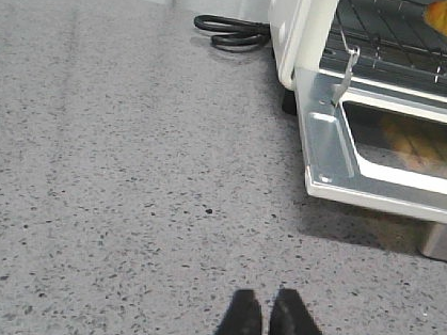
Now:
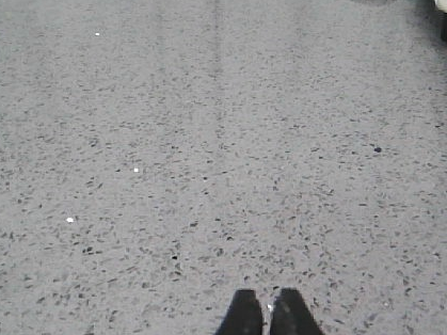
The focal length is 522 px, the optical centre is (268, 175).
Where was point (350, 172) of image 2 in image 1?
[179, 231]
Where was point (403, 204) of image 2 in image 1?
[223, 267]
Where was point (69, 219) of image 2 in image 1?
out of view
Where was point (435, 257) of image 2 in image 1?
hidden
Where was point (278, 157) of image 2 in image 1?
[110, 210]
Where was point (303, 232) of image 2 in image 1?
[122, 291]
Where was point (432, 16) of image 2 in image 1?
[277, 86]
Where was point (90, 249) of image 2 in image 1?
out of view
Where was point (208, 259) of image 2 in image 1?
[14, 317]
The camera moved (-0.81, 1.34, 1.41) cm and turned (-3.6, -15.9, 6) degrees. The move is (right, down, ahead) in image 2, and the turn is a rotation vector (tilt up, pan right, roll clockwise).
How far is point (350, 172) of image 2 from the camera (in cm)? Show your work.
Same point in image 1: (179, 231)
Lens distortion: small
Without the rotation = (179, 231) rotated by (3.6, 15.9, -6) degrees = (329, 199)
Disparity in y = 199 - 172 = 27 px
Pixels from centre = 199 - 175 = 24 px
Depth = (focal length * move down - pixels from centre * move ahead) / disparity = (522 * 1.34 - 24 * 1.41) / 27 = (699.48 - 33.84) / 27 = 665.64 / 27 = 24.7 cm
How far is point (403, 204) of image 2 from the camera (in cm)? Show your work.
Same point in image 1: (223, 267)
Lens distortion: small
Without the rotation = (223, 267) rotated by (3.6, 15.9, -6) degrees = (377, 231)
Disparity in y = 231 - 204 = 27 px
Pixels from centre = 231 - 175 = 56 px
Depth = (focal length * move down - pixels from centre * move ahead) / disparity = (522 * 1.34 - 56 * 1.41) / 27 = (699.48 - 78.96) / 27 = 620.52 / 27 = 23.0 cm
